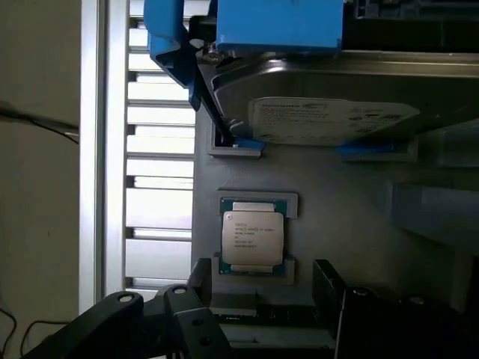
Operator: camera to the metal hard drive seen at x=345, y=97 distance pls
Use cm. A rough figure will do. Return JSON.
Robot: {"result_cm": 9}
